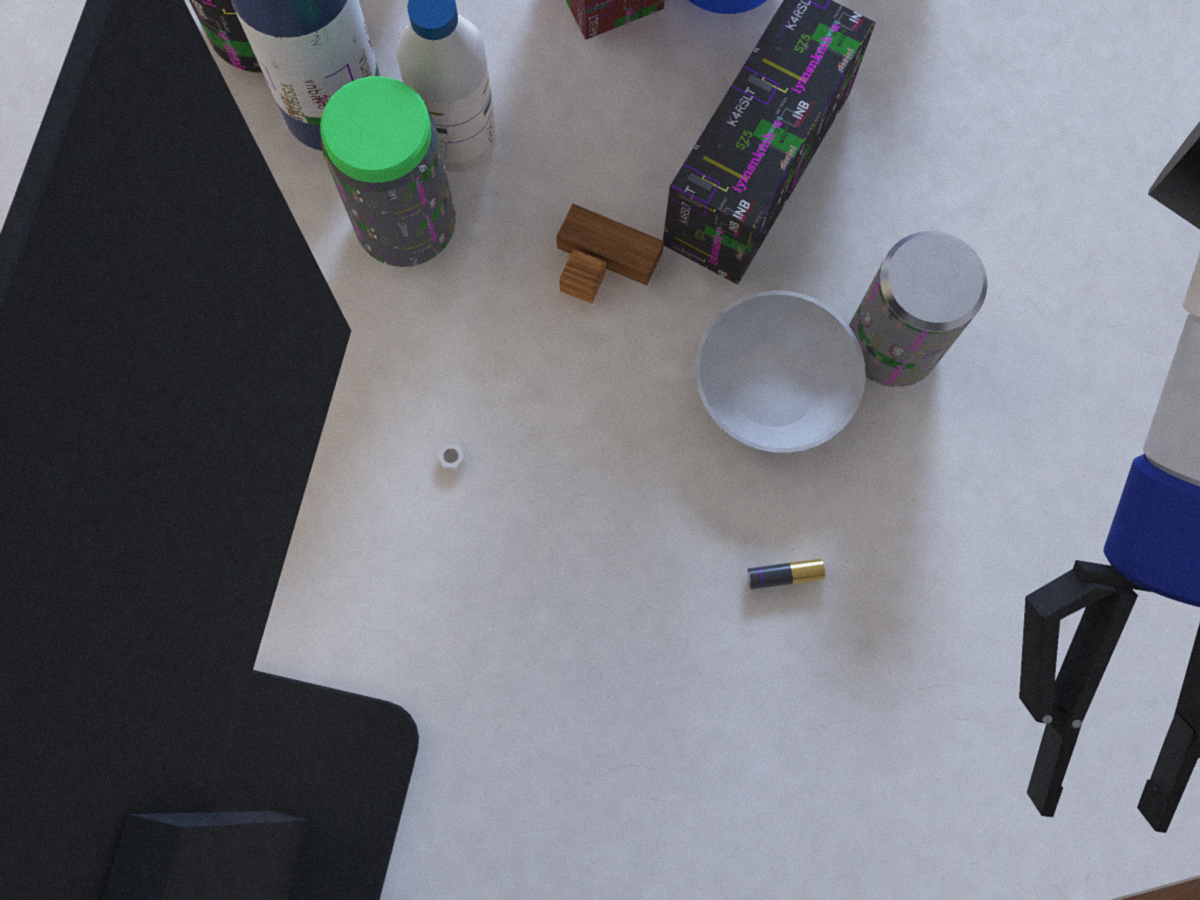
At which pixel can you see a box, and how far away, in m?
(764,134), 0.872 m

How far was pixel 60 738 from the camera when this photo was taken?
0.496m

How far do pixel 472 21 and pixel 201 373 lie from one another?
0.532m

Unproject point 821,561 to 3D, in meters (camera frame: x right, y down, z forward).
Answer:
(0.146, 0.074, 0.884)

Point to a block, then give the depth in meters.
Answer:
(610,243), 0.933 meters

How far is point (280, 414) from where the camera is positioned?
0.683m

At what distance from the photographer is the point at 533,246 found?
954 millimetres

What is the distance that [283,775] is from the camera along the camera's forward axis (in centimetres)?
85.0

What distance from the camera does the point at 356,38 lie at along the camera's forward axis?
871 millimetres

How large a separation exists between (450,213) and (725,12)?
10.53 inches

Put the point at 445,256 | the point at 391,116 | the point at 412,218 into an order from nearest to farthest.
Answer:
the point at 391,116 → the point at 412,218 → the point at 445,256

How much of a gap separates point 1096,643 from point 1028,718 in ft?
0.864

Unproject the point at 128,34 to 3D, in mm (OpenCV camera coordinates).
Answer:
(-151, -133, 428)

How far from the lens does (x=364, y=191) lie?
0.829 metres

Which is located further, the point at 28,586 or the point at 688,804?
the point at 688,804

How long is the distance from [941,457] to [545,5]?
17.51 inches

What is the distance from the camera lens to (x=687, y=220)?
89.6cm

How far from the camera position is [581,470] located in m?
0.912

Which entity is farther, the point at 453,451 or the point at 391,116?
the point at 453,451
